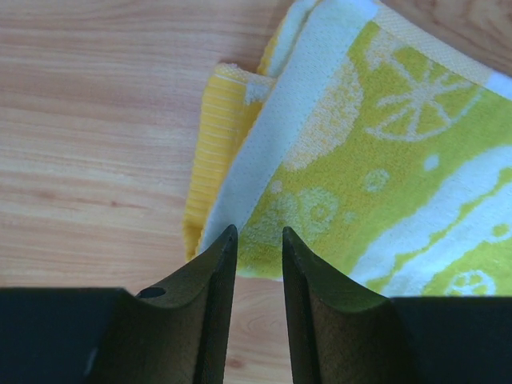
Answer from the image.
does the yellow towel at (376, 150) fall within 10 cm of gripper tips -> Yes.
